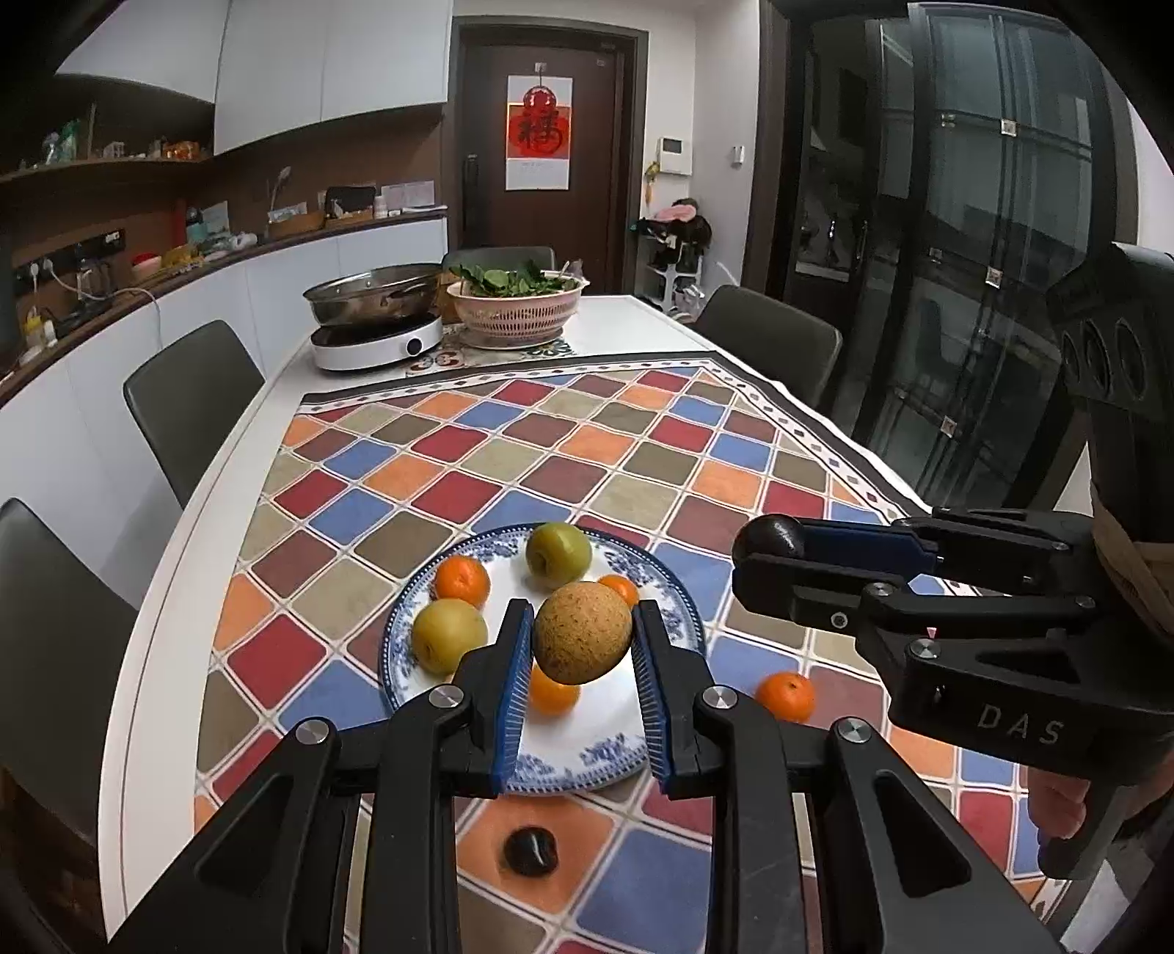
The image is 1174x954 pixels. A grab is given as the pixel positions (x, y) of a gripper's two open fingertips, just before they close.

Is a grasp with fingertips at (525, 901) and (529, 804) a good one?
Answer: Yes

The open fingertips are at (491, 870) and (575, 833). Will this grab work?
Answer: Yes

